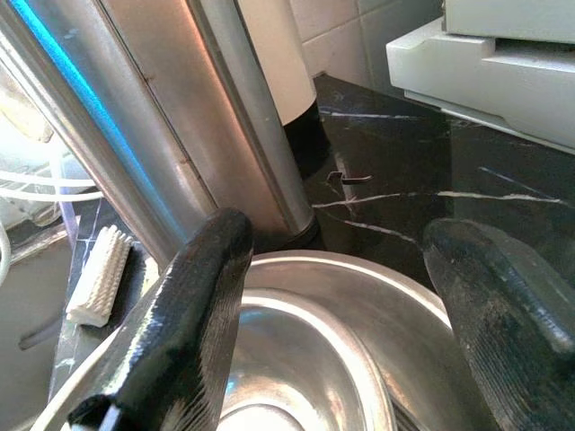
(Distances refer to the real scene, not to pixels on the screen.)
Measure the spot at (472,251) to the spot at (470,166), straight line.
Just about 8.0 inches.
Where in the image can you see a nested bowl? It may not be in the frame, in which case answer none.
(296,360)
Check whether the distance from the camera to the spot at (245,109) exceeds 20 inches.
No.
